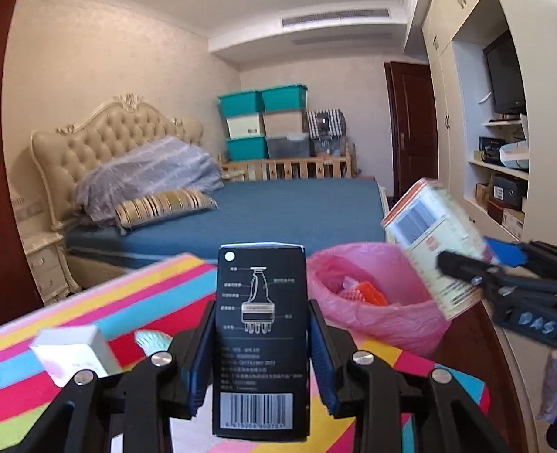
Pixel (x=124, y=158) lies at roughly 1.65 m from the camera.
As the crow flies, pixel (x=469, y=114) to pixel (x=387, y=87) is 2.15 m.
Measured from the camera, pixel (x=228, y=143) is 3.60 m away.
